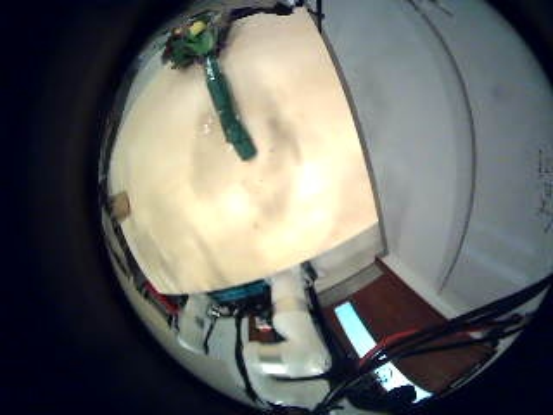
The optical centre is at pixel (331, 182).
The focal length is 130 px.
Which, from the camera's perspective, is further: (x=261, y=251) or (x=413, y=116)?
(x=413, y=116)

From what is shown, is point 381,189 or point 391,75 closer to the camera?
point 391,75

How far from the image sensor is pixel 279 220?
29.0 centimetres

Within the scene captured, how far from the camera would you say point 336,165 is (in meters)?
0.319

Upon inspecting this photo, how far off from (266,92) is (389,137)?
82.7cm

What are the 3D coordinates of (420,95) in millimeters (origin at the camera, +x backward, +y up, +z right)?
(-499, 444, 453)

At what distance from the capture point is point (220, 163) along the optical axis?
224mm

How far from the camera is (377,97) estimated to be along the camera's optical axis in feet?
2.520

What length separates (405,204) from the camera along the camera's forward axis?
3.055ft

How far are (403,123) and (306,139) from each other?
2.256ft

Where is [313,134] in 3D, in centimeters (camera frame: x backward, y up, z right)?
(-28.7, 11.2, -4.3)

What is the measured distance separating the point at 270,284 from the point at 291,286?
12.5 centimetres

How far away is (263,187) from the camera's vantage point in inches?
10.52

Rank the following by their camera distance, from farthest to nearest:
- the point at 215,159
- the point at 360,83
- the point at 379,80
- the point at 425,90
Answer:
the point at 360,83 > the point at 379,80 > the point at 425,90 > the point at 215,159

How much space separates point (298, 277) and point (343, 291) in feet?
4.447

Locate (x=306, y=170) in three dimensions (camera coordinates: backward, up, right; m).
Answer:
(-0.295, 0.028, -0.059)

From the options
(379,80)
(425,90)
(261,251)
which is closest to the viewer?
(261,251)

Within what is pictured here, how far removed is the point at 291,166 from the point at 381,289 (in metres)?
1.589

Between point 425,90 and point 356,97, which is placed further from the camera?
point 356,97

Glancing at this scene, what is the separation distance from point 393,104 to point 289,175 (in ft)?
2.566

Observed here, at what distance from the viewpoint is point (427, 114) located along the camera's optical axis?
52.2 cm

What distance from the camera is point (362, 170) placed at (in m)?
0.348

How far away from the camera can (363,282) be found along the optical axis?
50.42 inches
